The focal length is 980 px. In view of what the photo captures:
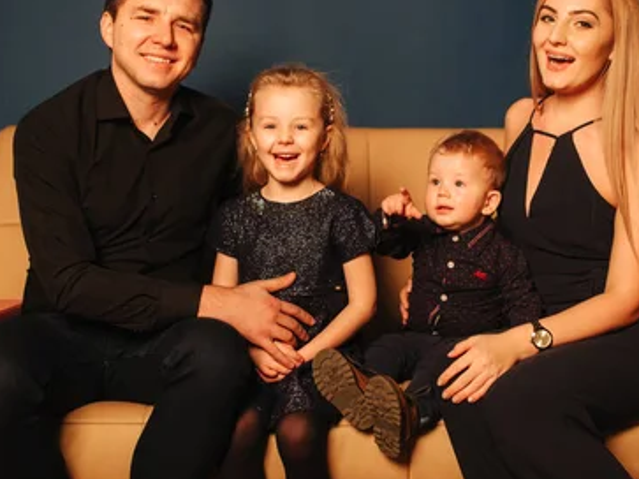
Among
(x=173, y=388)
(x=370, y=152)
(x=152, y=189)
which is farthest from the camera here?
(x=370, y=152)

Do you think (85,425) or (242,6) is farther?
(242,6)

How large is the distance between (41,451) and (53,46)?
163 centimetres

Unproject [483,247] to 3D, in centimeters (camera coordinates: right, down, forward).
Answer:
(37, 2, 223)

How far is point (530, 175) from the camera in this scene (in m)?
2.30

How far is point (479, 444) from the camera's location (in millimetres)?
1956

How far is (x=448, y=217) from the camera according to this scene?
2.24 metres

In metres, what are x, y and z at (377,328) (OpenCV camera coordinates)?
(0.16, 0.24, 2.65)

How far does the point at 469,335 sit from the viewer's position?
7.29 ft

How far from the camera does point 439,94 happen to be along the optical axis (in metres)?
3.27

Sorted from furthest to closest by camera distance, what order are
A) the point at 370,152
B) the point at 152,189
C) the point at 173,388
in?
the point at 370,152
the point at 152,189
the point at 173,388

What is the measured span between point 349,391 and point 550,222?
0.64 meters

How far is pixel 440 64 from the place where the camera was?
129 inches

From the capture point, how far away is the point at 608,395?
1.96 meters

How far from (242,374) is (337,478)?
0.30m

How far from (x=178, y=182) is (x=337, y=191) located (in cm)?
38

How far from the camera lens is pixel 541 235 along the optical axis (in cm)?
223

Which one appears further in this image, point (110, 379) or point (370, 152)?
point (370, 152)

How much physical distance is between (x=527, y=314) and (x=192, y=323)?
73cm

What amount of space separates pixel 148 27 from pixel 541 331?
1.12 m

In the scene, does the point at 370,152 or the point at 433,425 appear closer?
the point at 433,425

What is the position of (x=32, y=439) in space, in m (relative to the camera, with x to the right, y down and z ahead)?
(-0.56, 0.39, 1.94)

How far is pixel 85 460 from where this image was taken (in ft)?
6.64
